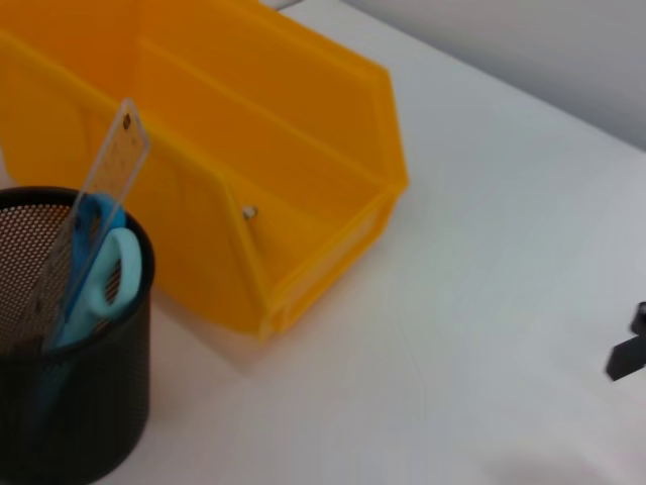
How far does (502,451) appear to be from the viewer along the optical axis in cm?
32.3

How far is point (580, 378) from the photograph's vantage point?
1.207 feet

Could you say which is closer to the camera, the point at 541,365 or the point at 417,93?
the point at 541,365

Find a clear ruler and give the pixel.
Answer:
(112,177)

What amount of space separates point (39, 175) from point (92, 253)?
0.16 m

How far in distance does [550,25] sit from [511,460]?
443 mm

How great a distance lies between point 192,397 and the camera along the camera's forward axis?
310 mm

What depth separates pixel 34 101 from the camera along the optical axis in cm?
31.2

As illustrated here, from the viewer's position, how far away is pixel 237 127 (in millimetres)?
410

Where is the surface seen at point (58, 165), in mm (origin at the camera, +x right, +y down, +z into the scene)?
(-141, -44, 338)

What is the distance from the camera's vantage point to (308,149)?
384 mm

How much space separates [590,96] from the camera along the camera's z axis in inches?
24.03

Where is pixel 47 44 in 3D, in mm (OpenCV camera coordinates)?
(-157, -117, 363)

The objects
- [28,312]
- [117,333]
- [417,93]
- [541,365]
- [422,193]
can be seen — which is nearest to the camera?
[117,333]

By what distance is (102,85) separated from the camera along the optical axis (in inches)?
16.30

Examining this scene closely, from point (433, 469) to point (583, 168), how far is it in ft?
1.09

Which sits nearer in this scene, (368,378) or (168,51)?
(368,378)

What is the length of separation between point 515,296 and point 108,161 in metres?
0.28

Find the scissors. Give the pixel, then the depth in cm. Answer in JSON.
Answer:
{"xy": [102, 274], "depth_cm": 23.3}
